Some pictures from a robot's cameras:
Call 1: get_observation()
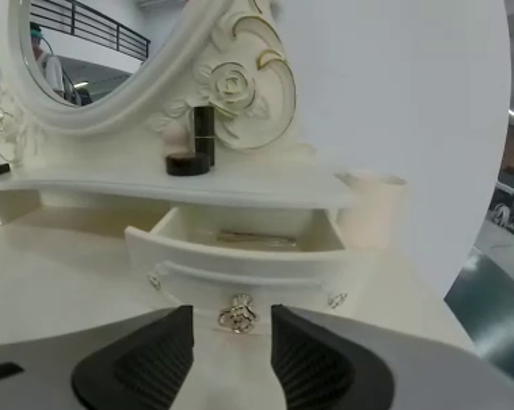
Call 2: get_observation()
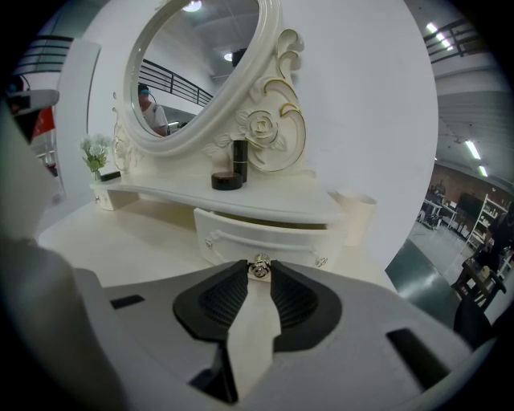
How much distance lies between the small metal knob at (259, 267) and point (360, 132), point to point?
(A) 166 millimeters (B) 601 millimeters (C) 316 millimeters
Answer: (C) 316 millimeters
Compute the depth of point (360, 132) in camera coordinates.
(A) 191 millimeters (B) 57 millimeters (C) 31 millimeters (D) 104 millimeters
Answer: (A) 191 millimeters
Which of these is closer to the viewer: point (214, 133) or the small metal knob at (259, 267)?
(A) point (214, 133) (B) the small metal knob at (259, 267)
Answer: (B) the small metal knob at (259, 267)
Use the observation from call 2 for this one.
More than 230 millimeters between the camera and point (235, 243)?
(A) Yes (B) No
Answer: (B) No
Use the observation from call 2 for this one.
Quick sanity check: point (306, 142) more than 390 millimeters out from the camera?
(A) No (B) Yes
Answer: (A) No
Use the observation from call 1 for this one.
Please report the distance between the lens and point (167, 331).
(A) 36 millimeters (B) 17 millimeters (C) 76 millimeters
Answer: (C) 76 millimeters
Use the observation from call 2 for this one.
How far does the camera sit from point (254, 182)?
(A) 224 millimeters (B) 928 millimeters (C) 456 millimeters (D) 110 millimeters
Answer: (A) 224 millimeters
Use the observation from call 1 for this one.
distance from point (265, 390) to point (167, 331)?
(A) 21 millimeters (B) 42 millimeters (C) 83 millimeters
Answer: (C) 83 millimeters
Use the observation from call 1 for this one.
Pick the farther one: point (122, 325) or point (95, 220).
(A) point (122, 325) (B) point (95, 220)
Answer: (B) point (95, 220)
